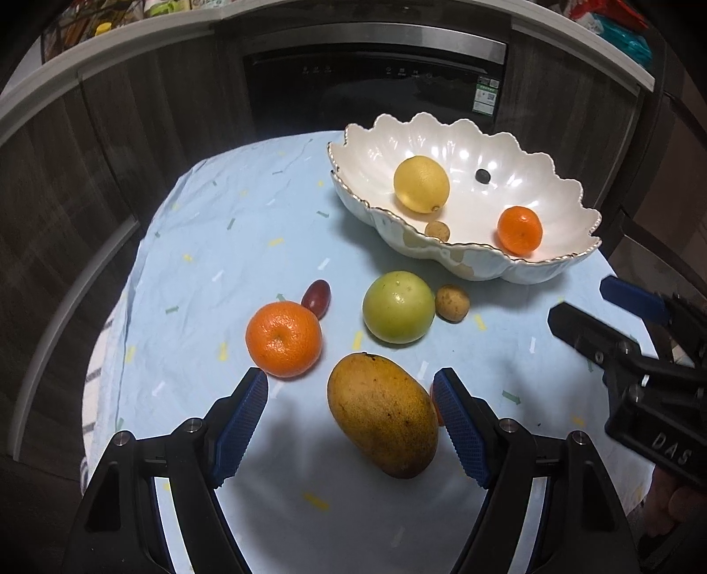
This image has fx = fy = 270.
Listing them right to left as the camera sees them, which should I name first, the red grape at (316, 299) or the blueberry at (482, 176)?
the blueberry

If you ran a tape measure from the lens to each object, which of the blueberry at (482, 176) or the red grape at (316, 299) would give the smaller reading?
the red grape

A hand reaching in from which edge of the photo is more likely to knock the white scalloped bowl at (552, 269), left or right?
right

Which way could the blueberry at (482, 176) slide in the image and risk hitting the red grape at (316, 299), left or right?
left

